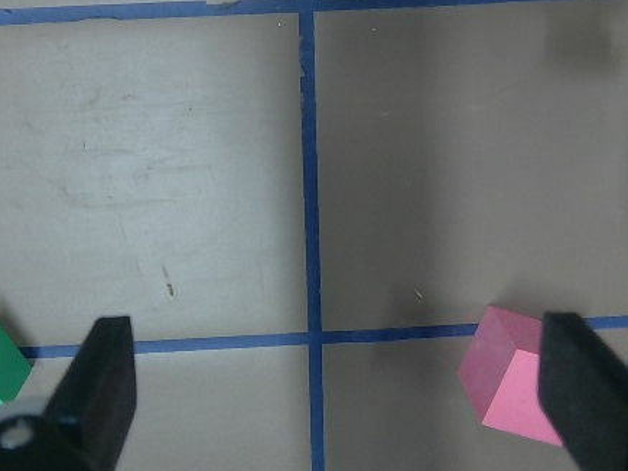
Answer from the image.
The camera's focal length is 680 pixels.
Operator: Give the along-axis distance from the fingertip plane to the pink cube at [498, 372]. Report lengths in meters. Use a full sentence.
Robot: Only counting the approach direction, the pink cube at [498, 372] is forward of the fingertip plane by 0.264 meters.
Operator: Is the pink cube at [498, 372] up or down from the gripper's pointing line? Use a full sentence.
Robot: To aim directly at the pink cube at [498, 372], the end effector must shift, in its own frame, down.
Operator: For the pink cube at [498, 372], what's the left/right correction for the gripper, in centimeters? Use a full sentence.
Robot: For the fingers to line up with the pink cube at [498, 372], the hand should shift 12.2 centimeters right.
